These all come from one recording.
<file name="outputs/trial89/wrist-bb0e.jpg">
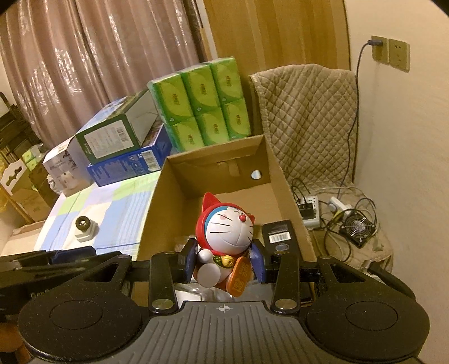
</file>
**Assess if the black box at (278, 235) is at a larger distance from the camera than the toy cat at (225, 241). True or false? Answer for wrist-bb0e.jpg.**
true

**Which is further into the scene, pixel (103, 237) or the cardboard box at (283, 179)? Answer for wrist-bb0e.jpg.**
It's pixel (103, 237).

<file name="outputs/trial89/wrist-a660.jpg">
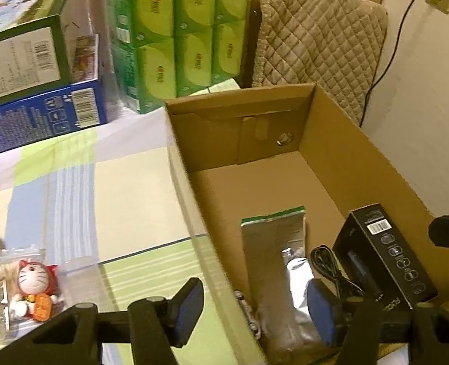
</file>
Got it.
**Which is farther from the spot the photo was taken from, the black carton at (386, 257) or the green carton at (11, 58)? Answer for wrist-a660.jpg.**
The farther one is the green carton.

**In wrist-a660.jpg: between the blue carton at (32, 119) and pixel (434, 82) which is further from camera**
That's pixel (434, 82).

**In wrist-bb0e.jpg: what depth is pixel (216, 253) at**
12.9 cm.

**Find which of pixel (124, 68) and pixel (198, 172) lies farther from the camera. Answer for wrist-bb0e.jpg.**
The farther one is pixel (124, 68).

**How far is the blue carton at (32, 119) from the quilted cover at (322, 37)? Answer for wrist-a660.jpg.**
Around 65.2 cm.

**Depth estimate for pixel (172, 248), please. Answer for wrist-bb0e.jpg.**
Roughly 36.1 cm.

